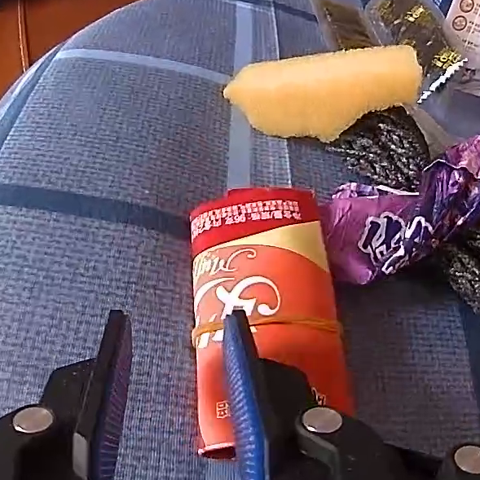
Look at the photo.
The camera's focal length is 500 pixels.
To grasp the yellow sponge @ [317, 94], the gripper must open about 4.0 centimetres.
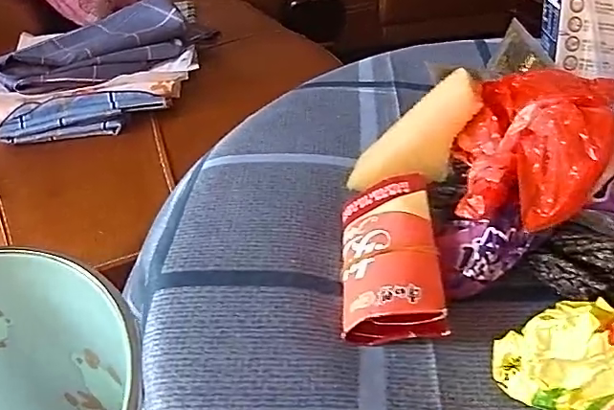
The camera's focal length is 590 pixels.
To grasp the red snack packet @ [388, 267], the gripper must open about 4.3 centimetres.
